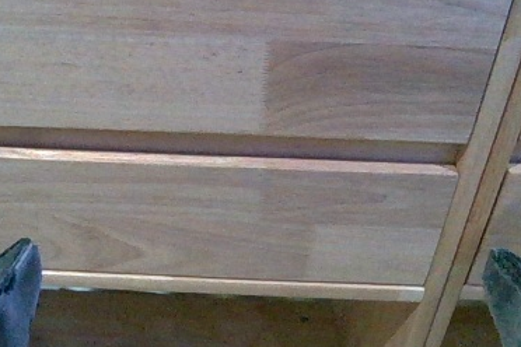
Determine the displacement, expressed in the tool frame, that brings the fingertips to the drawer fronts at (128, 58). The gripper should go 6.9 cm to the left, 8.0 cm down and 31.1 cm forward.
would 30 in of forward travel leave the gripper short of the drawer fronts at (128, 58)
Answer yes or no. No.
